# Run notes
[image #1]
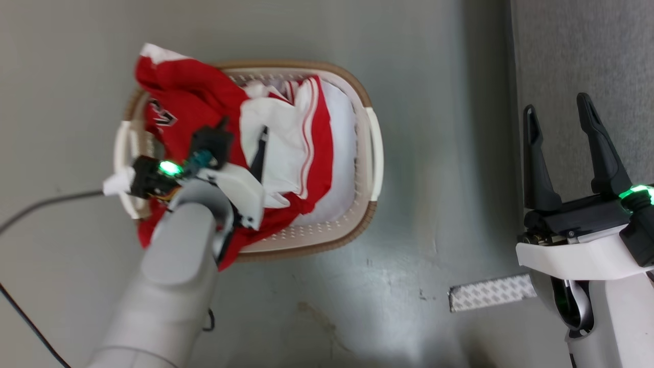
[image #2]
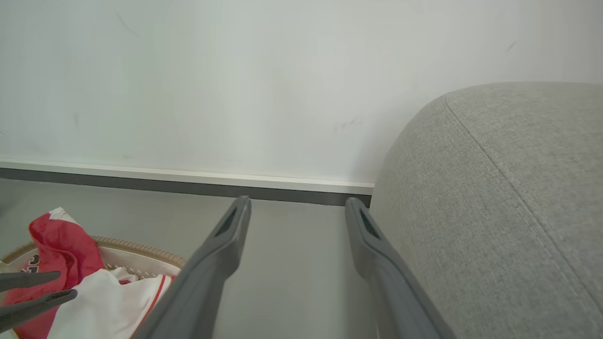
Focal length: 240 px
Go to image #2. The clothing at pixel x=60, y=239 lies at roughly 12 inches from the camera.
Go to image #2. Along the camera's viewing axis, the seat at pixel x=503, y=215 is 5 inches out.
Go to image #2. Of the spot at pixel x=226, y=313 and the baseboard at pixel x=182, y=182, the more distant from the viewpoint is the baseboard at pixel x=182, y=182.
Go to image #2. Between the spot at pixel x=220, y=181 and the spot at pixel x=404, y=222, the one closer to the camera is the spot at pixel x=404, y=222.
